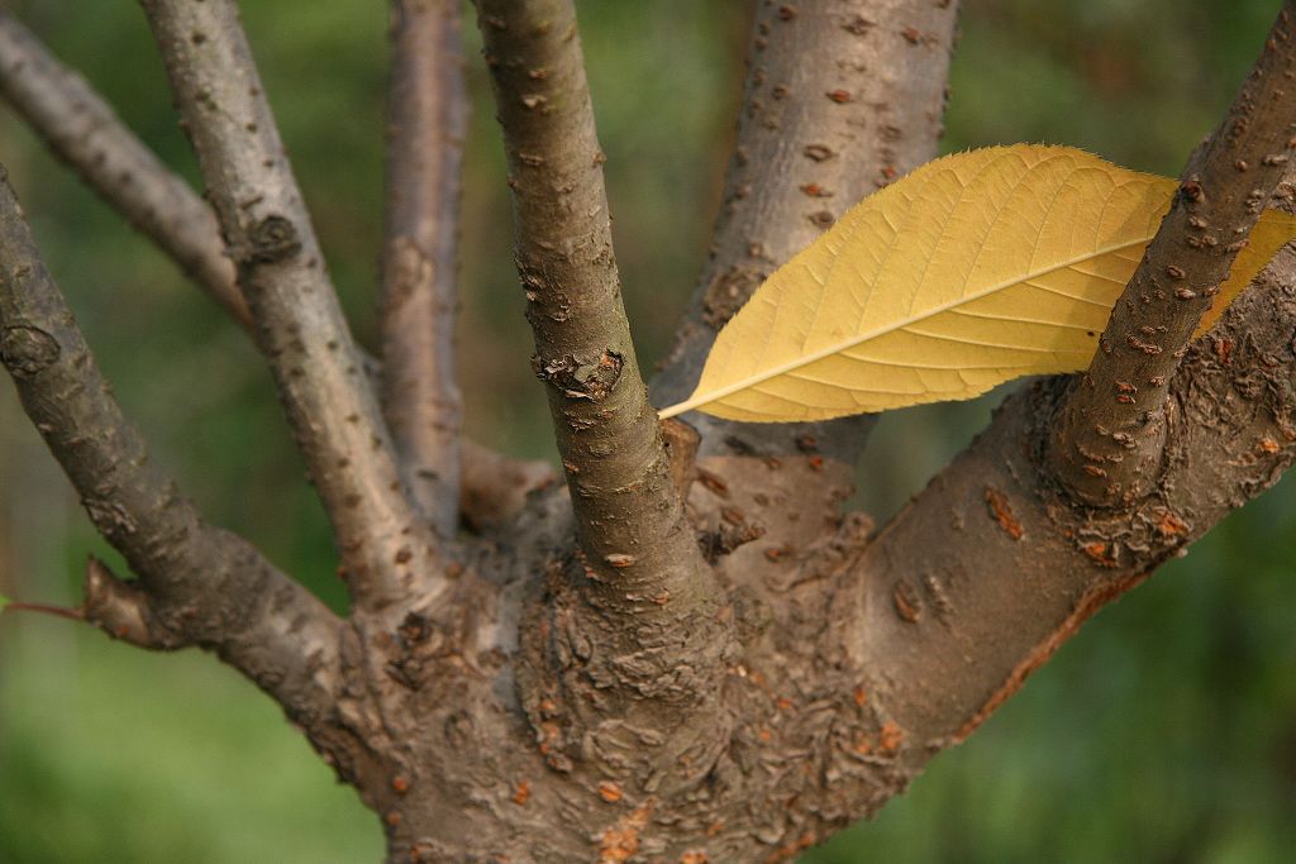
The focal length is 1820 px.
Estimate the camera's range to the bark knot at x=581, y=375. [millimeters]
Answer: Somewhere near 342 millimeters.
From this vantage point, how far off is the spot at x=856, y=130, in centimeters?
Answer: Roughly 48.6 centimeters from the viewpoint.
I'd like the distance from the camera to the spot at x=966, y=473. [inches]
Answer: About 17.0 inches from the camera.
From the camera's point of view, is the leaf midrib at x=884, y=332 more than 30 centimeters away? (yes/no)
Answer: yes
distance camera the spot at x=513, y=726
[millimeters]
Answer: Estimated at 438 millimeters.
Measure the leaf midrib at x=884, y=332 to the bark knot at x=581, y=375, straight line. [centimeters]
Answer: approx 9.2 centimeters
